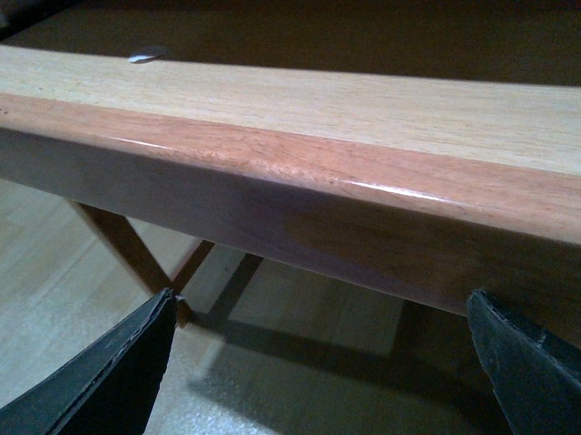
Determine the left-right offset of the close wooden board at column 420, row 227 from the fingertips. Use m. Estimate: 0.025 meters to the right.
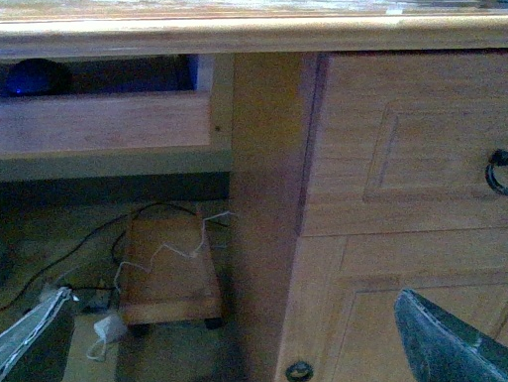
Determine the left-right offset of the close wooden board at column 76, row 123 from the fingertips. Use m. Estimate: 0.115 meters to the left.
